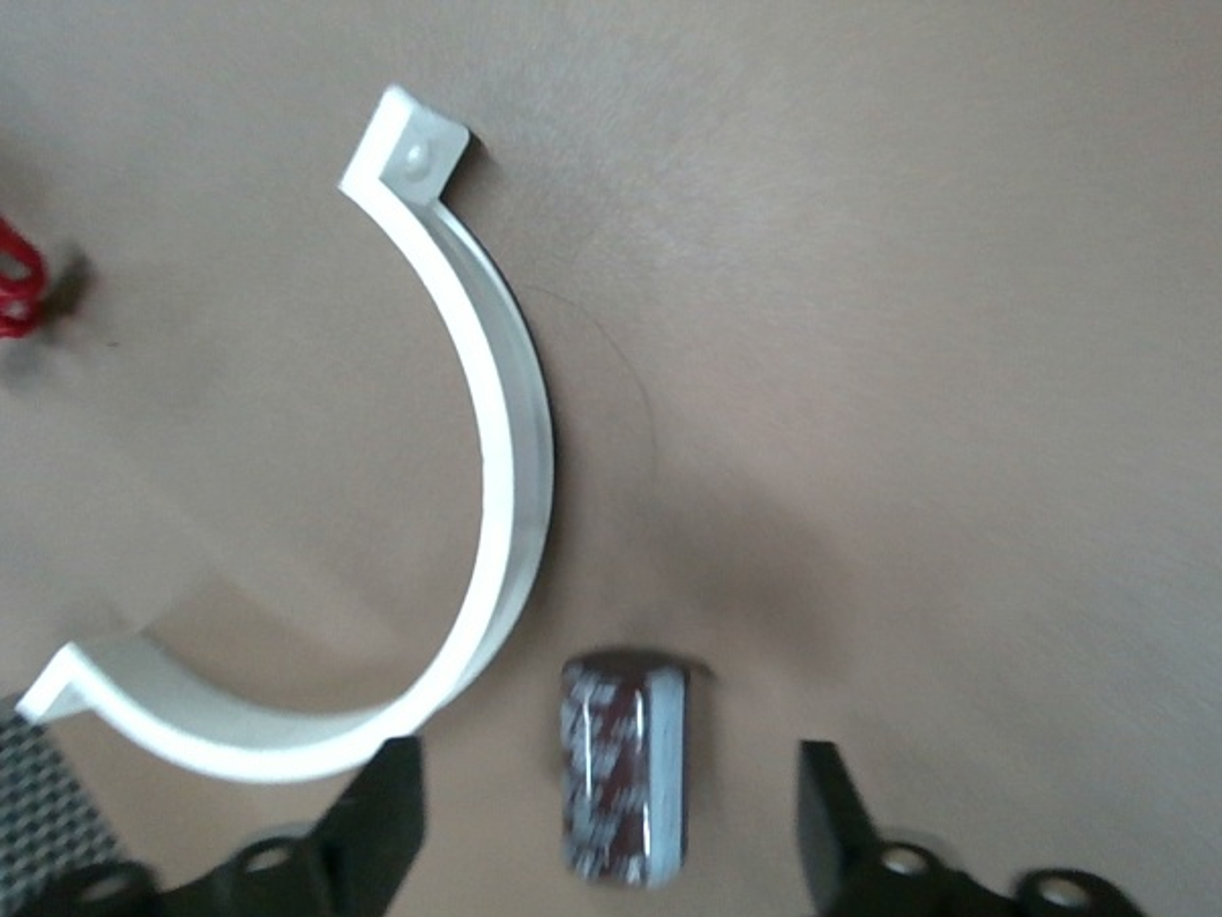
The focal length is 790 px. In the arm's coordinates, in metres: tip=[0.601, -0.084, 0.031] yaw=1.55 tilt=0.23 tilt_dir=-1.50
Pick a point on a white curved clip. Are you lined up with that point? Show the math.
White curved clip: pixel (129, 681)
Going straight down, the gripper lands at: (619, 778)
Error right in the picture ~ -0.144 m
Error up in the picture ~ 0.008 m
Picture right, in the arm's axes = (cos(yaw), sin(yaw)) = (cos(1.55), sin(1.55)) = (0.021, 1.000)
Picture up, in the arm's axes = (-sin(yaw), cos(yaw)) = (-1.000, 0.021)
Move = error right * picture right + error up * picture up = -0.144 * (0.021, 1.000) + 0.008 * (-1.000, 0.021) = (-0.011, -0.144) m
New position = tip + move = (0.601, -0.084) + (-0.011, -0.144) = (0.590, -0.228) m
Length of the move = sqrt((-0.011)**2 + (-0.144)**2) = 0.144 m
Lined up (within 0.02 m)? 0.144 >= 0.02, so no
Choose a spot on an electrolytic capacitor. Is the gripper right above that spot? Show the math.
Electrolytic capacitor: pixel (622, 697)
Going straight down, the gripper lands at: (619, 778)
Error right in the picture ~ 0.001 m
Error up in the picture ~ 0.018 m
Picture right, in the arm's axes = (cos(yaw), sin(yaw)) = (cos(1.55), sin(1.55)) = (0.021, 1.000)
Picture up, in the arm's axes = (-sin(yaw), cos(yaw)) = (-1.000, 0.021)
Move = error right * picture right + error up * picture up = 0.001 * (0.021, 1.000) + 0.018 * (-1.000, 0.021) = (-0.018, 0.001) m
New position = tip + move = (0.601, -0.084) + (-0.018, 0.001) = (0.583, -0.083) m
Length of the move = sqrt((-0.018)**2 + 0.001**2) = 0.018 m
Lined up (within 0.02 m)? 0.018 < 0.02, so yes
